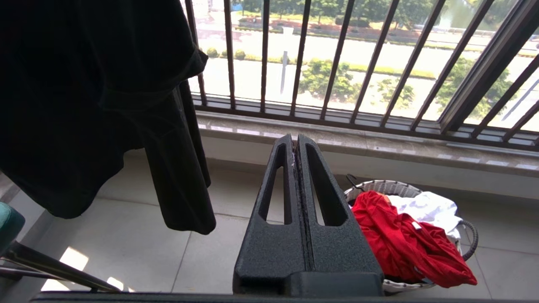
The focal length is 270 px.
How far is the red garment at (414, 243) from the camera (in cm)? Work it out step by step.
Physical size ≈ 17.8 cm
Edges: (396, 276), (426, 223)
Size in the image = √((426 − 396)² + (276 − 223)²) = 61 px
Distance from the camera = focal length × physical size ÷ size in the image = 270 × 17.8 ÷ 61 = 78.8 cm
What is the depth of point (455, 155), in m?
1.15
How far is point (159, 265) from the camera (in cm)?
108.6
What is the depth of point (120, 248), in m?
1.12
